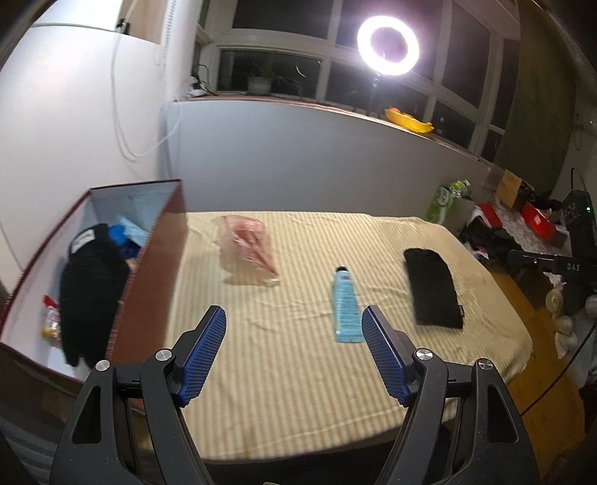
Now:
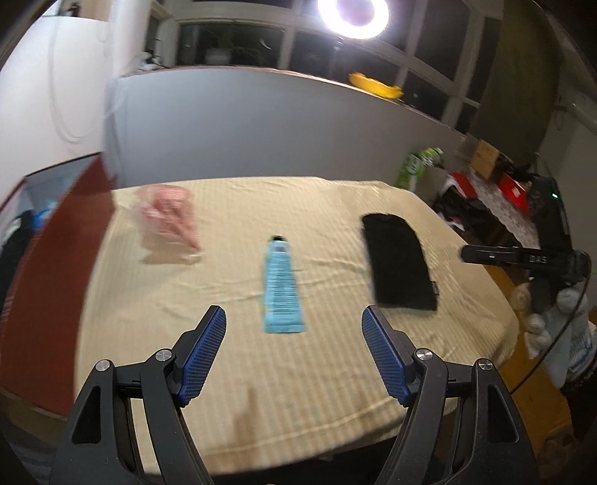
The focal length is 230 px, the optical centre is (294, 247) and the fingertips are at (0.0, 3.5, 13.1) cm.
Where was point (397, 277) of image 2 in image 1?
[432, 301]
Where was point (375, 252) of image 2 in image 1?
[415, 280]
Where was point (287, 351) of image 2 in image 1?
[353, 356]
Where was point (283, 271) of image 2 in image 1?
[348, 295]
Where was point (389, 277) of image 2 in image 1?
[425, 301]
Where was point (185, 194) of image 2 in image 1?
[262, 226]
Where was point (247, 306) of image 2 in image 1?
[320, 322]
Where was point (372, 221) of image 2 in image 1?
[412, 254]
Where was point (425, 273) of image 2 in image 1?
[453, 298]
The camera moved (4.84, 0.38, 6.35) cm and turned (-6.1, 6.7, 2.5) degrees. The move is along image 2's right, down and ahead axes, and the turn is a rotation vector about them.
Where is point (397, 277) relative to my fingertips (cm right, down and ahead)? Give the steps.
Match in image 1: (432, 301)
Lens distortion: too large to triangulate
Depth ≈ 25.4 cm
Right of the camera ≈ 12.3 cm
Down from the camera ≈ 3.6 cm
From the fingertips = (right, down, depth) - fingertips = (12.3, 3.6, 25.4) - (0.0, 3.5, 13.1) = (12.3, 0.1, 12.3) cm
Between the fingers? no
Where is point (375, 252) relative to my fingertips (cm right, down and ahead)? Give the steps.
Match in image 1: (415, 280)
Lens distortion: too large to triangulate
Depth ≈ 27.4 cm
Right of the camera ≈ 10.2 cm
Down from the camera ≈ 0.7 cm
From the fingertips = (right, down, depth) - fingertips = (10.2, 0.7, 27.4) - (0.0, 3.5, 13.1) = (10.2, -2.8, 14.3) cm
Between the fingers? no
